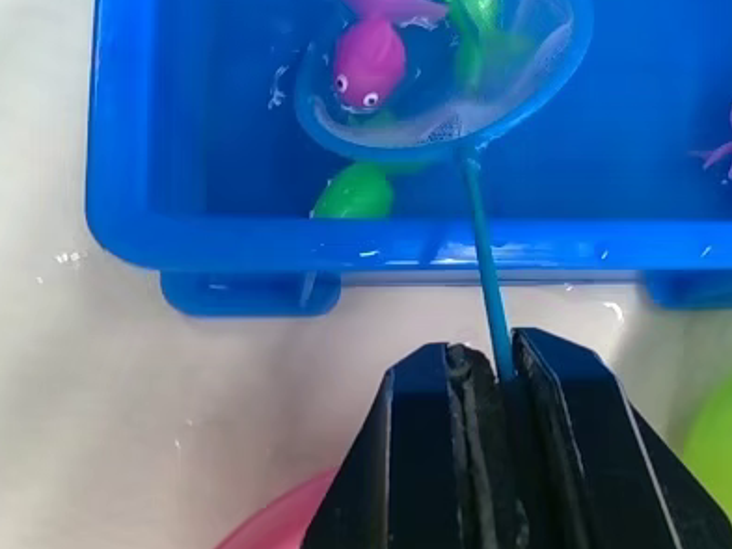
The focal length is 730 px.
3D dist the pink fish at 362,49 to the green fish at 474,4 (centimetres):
3.1
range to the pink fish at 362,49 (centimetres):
18.4
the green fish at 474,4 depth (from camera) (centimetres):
18.5
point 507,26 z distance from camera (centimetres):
18.3
